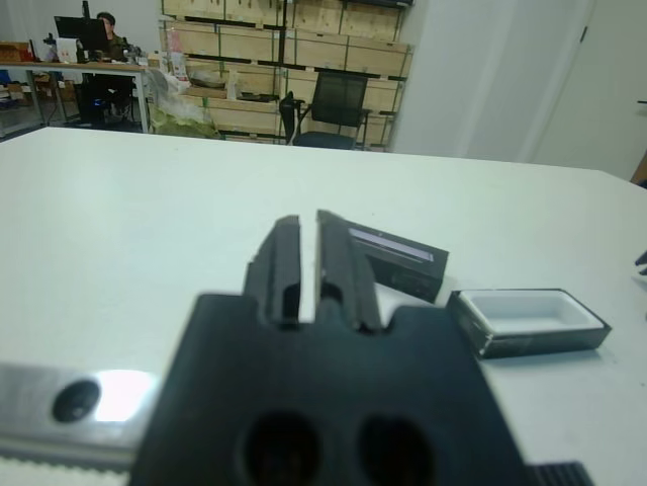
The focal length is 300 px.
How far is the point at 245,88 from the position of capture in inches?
112.13

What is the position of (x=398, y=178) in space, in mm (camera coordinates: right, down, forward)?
(167, -122, 550)

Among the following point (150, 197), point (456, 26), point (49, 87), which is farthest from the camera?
point (49, 87)

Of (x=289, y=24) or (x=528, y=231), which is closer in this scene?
(x=528, y=231)

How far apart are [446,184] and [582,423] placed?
1.428ft

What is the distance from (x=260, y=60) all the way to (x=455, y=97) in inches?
69.77

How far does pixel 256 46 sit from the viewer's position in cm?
269.1

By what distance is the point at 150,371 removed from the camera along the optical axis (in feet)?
0.612

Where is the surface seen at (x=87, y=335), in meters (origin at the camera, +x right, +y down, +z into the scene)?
(-0.153, 0.063, 0.205)

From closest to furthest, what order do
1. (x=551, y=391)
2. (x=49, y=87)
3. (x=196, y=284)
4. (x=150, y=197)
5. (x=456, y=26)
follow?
(x=551, y=391), (x=196, y=284), (x=150, y=197), (x=456, y=26), (x=49, y=87)

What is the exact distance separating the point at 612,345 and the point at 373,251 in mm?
208

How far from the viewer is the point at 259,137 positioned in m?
2.746

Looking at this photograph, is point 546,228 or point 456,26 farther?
point 456,26

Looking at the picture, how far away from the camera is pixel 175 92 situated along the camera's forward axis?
2.371 metres

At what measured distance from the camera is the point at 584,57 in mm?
2110

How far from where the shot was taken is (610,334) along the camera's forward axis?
0.247 m

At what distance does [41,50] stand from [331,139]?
2.771 meters

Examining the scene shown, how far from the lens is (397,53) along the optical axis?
263.6 cm

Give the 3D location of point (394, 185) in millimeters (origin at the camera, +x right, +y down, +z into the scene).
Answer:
(149, -101, 513)

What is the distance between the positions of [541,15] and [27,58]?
13.850ft

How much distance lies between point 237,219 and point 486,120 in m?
2.937

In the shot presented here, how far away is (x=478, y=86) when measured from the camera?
2.470 meters

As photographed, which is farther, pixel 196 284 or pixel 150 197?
pixel 150 197
